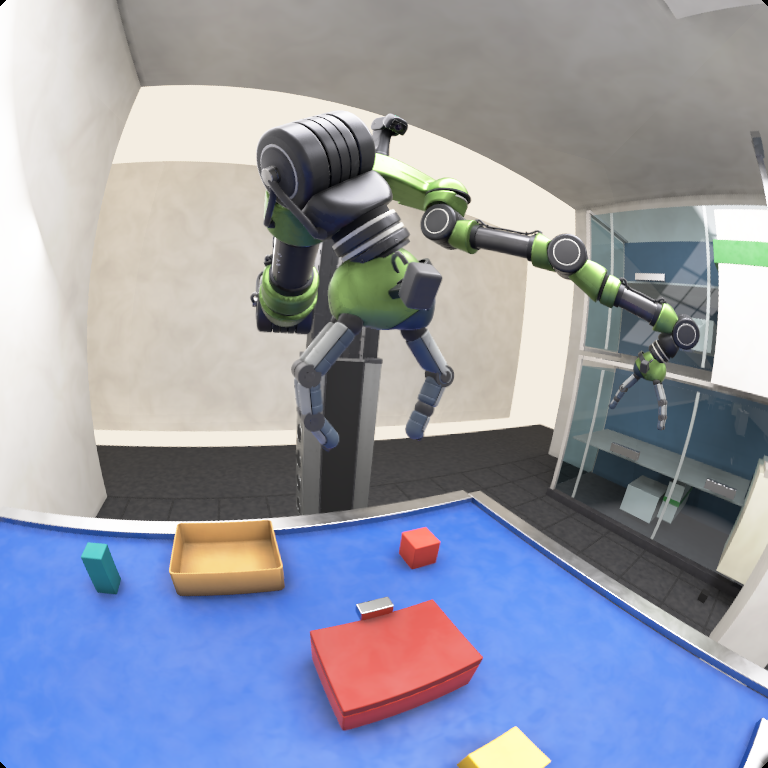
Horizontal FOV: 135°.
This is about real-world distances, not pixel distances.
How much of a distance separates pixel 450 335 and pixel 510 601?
408.8cm

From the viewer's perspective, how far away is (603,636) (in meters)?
0.30

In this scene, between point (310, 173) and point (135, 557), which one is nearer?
point (310, 173)

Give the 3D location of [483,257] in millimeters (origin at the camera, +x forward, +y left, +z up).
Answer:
(4296, -1435, 1825)

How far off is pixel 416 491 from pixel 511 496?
2.685 ft

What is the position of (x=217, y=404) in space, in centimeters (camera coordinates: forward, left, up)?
(322.5, 181.8, -22.4)

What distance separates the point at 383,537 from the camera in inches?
22.66

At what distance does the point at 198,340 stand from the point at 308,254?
10.815ft

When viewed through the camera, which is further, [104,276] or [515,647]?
[104,276]

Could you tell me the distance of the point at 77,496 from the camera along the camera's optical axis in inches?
47.58

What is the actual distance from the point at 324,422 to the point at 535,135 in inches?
111.24

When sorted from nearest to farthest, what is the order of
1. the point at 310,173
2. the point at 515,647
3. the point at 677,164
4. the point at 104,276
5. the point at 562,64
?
the point at 310,173
the point at 515,647
the point at 562,64
the point at 677,164
the point at 104,276

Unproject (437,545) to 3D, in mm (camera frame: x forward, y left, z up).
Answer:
(497, -90, -272)

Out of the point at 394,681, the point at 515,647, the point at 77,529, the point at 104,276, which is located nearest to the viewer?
the point at 394,681

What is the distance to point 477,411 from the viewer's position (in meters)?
4.80

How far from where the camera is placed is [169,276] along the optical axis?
8.964 feet

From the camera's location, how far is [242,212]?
114.47 inches

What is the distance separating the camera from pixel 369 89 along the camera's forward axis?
1.59 m

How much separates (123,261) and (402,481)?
3.58 m

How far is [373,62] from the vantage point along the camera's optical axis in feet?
4.25

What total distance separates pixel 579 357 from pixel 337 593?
2.53 meters

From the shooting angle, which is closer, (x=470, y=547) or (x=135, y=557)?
(x=135, y=557)

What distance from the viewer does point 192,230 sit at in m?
2.73
